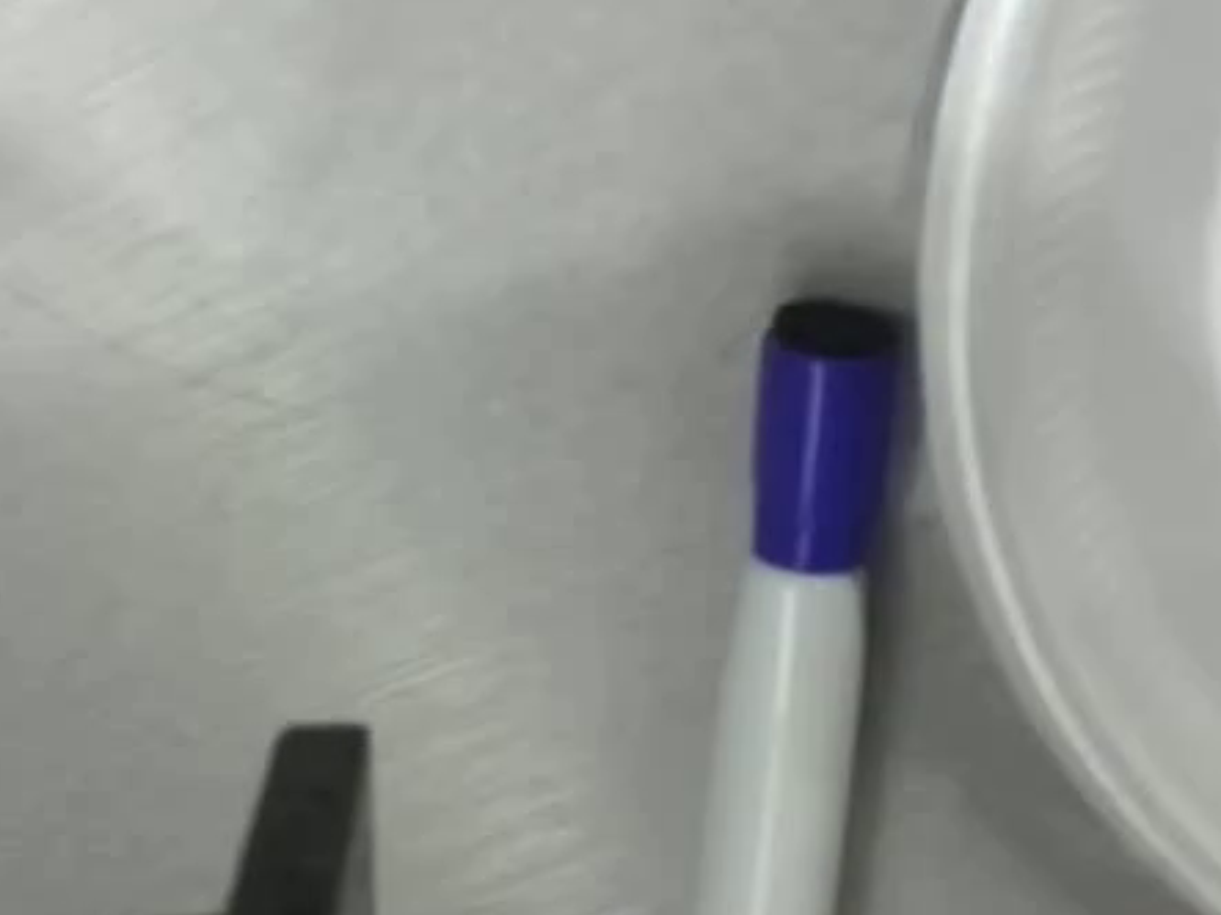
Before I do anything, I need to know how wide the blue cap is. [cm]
1.7 centimeters
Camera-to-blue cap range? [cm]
25.3 centimeters
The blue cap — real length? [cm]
3.4 centimeters
